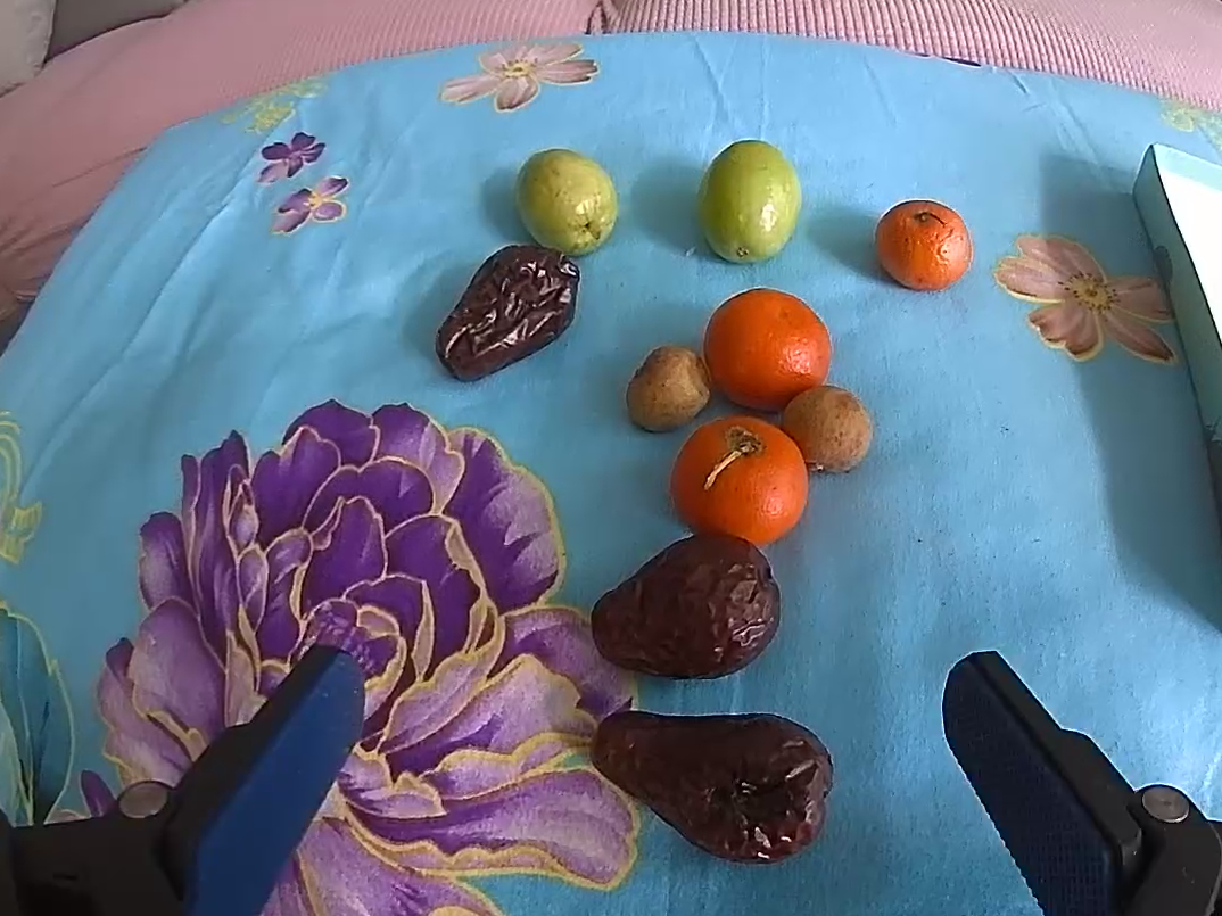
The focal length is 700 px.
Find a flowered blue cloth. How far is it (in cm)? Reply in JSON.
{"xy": [222, 459], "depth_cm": 21.1}
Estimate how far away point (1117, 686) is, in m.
0.152
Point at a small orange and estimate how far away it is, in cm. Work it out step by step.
Location: (740, 473)
Edges: (675, 463), (806, 493)
Apparent size = √((806 − 675)² + (493 − 463)²) = 134 px
Real size ≈ 3.5 cm
Distance from the camera = focal length × real size / apparent size = 700 × 3.5 / 134 = 18.3 cm
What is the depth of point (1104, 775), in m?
0.069
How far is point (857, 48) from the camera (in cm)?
34.5
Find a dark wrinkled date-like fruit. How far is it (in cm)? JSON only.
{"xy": [740, 782], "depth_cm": 13.1}
